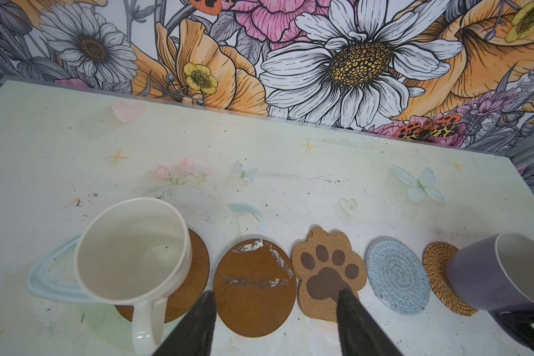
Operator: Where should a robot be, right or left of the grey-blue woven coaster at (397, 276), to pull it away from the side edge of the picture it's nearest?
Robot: left
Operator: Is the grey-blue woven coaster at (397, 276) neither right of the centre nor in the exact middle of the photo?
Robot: no
